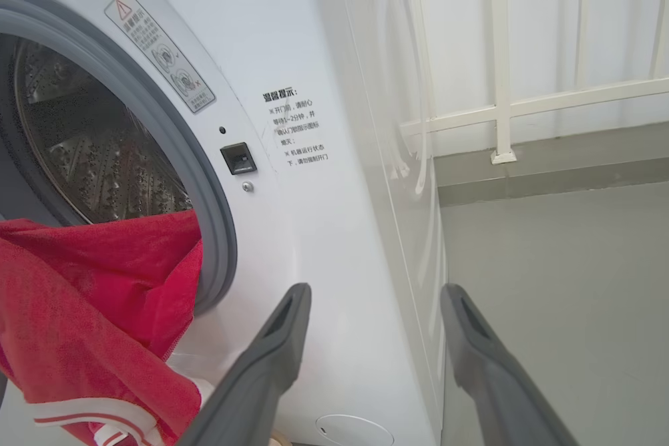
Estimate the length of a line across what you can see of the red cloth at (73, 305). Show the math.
True size ≈ 17.6 cm
Endpoints: (69, 227), (80, 439)
Size in pixels = √((80 - 69)² + (439 - 227)²) = 212 px
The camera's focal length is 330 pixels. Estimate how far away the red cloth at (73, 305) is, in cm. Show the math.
Depth = focal length × true size / size in pixels = 330 × 17.6 / 212 = 27.4 cm
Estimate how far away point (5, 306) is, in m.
0.22
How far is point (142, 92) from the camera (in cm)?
22.4
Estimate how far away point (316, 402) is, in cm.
38.0
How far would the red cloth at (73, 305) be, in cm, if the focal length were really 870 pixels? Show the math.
Depth = focal length × true size / size in pixels = 870 × 17.6 / 212 = 72.2 cm
